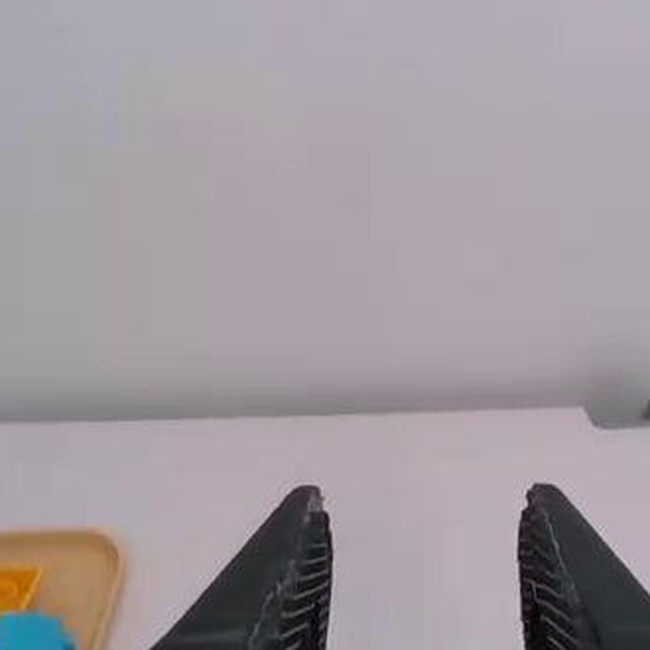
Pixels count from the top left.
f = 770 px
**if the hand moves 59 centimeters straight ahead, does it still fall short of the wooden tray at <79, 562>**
no

